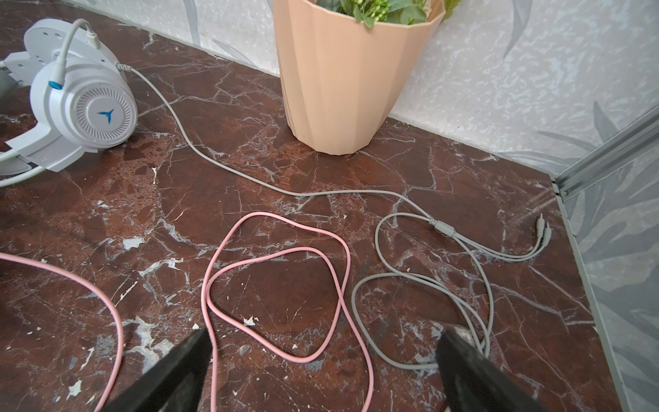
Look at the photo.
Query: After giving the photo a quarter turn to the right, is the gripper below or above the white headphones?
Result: below
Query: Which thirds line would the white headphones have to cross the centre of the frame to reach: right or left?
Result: right
